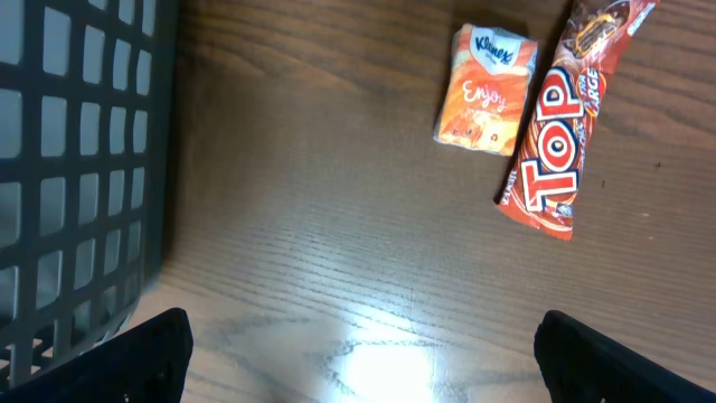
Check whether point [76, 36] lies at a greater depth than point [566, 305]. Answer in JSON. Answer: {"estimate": false}
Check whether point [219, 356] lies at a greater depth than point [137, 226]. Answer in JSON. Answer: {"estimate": true}
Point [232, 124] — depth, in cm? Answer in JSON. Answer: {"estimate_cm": 27.5}
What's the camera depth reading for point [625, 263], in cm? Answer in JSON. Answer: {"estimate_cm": 26.5}
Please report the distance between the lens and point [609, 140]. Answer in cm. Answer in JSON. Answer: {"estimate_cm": 25.5}
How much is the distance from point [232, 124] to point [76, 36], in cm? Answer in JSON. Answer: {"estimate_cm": 11.7}
